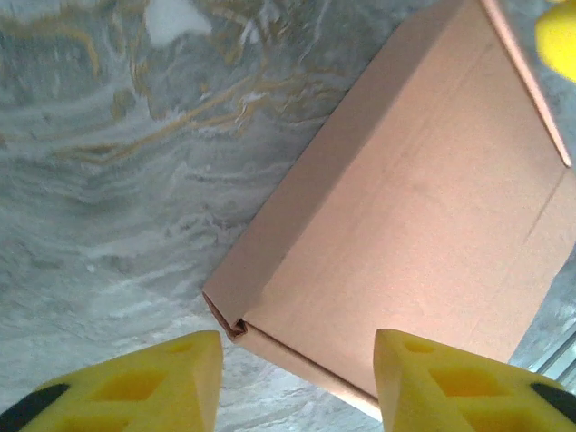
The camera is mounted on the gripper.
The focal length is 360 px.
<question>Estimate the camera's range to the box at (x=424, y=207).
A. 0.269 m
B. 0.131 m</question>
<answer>B</answer>
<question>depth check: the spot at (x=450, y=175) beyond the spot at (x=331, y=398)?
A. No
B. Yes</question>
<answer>A</answer>
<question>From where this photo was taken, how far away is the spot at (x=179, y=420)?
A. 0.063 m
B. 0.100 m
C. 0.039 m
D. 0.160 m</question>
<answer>A</answer>
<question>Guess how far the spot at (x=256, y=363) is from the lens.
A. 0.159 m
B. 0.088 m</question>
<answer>A</answer>
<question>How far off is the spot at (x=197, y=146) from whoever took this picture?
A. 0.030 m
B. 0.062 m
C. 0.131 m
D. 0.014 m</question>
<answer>C</answer>
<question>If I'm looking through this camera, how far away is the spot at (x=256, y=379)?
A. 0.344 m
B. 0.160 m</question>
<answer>B</answer>
